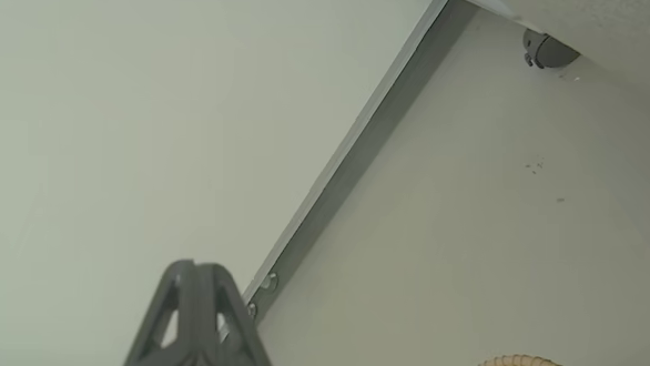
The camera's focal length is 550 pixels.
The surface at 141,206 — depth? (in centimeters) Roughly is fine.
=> 87 cm.
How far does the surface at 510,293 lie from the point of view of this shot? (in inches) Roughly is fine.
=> 26 in.
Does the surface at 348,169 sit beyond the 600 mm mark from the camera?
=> Yep.
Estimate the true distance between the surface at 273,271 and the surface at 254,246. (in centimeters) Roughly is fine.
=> 17 cm.
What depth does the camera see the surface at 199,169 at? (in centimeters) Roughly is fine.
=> 86 cm.
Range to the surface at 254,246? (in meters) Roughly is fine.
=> 0.97 m.
